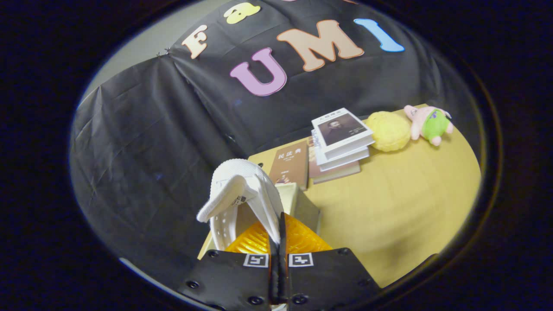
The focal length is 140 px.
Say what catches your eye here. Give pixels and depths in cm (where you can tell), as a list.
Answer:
- yellow round plush (390,131): 33.3 cm
- white shoe (242,190)
- storage box (304,203): 27.9 cm
- brown book (290,166): 55.5 cm
- wooden table (402,207)

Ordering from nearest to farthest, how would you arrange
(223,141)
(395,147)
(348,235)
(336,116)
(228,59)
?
(348,235), (395,147), (336,116), (228,59), (223,141)

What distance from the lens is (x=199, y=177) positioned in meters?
0.828

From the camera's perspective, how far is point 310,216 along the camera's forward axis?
297 millimetres

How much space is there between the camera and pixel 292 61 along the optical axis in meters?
0.584

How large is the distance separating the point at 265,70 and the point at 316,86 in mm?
320

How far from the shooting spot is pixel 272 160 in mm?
767

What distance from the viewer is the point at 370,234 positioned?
243 millimetres

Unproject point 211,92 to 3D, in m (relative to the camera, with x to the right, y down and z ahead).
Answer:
(-0.510, -0.587, 0.855)

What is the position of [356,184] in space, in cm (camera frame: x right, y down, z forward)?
(23.2, 8.0, 38.0)

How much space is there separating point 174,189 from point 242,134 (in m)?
0.666

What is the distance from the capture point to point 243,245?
0.277 feet

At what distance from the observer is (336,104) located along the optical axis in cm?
71.2

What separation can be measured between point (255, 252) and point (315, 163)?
0.442 meters

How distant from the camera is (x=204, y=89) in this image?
0.839 metres

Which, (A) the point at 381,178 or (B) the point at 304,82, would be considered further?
(B) the point at 304,82

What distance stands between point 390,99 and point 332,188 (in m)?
0.679

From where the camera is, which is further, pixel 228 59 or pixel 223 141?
pixel 223 141
